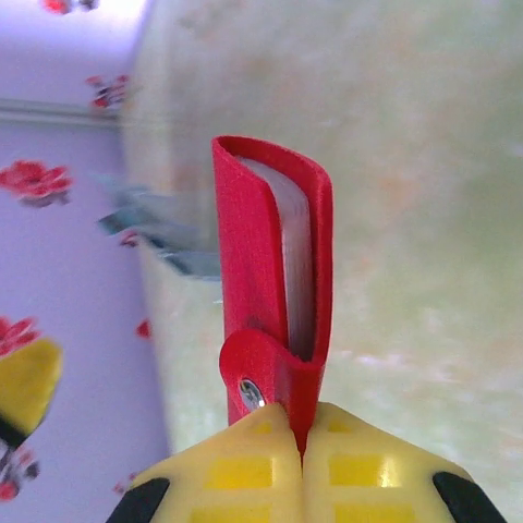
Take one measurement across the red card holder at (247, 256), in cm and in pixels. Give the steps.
Actual span ~ 6.2 cm
Edges: (270, 143), (280, 402)
Span in the image = sqrt((280 - 270)**2 + (402 - 143)**2) = 259 px
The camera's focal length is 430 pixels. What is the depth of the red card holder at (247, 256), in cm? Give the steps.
Depth = focal length * actual span / span in the image = 430 * 6.2 / 259 = 10.3 cm
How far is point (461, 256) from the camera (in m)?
0.194
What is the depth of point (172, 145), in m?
0.517
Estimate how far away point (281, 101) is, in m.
0.306
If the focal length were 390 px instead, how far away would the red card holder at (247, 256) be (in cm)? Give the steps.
Depth = focal length * actual span / span in the image = 390 * 6.2 / 259 = 9.3 cm
